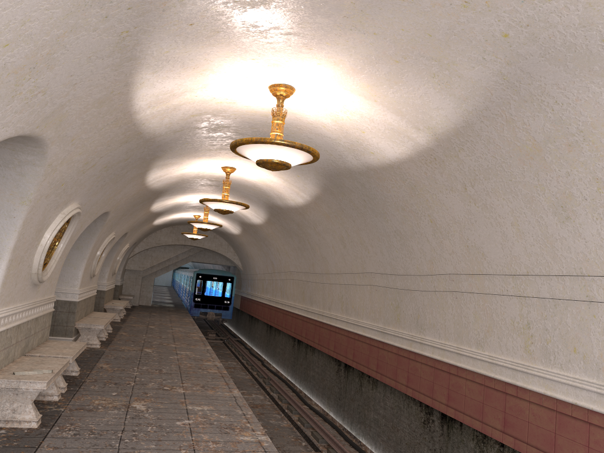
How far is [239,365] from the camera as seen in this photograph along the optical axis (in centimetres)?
1780

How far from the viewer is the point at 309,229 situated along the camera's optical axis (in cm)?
1210

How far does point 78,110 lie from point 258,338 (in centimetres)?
1691

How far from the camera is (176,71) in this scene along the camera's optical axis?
16.4ft

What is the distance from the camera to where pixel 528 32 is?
3.70m

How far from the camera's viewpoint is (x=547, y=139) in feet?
14.6

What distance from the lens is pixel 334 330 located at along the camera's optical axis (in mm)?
11832

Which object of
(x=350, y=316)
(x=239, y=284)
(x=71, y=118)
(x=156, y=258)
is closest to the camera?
(x=71, y=118)

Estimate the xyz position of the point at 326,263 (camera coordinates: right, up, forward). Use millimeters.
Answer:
(568, -855, 12137)

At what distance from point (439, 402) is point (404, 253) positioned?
7.37ft

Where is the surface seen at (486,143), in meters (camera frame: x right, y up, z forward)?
(1.81, 0.81, 5.11)

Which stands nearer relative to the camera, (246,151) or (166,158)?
(246,151)

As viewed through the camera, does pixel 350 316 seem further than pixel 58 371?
Yes

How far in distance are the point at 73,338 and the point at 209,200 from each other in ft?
14.6

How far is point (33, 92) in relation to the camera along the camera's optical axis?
370 cm

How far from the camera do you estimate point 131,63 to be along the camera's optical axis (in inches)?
172

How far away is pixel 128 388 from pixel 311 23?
6.13 metres

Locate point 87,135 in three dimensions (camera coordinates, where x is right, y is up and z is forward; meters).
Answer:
(-2.20, 0.94, 5.38)

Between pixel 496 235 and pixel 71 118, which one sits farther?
pixel 496 235

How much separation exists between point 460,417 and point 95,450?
4365 mm

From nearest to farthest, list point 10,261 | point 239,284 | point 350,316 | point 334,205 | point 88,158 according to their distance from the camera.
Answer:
point 10,261 < point 88,158 < point 334,205 < point 350,316 < point 239,284

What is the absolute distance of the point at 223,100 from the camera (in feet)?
20.7

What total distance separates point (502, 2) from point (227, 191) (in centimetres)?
752
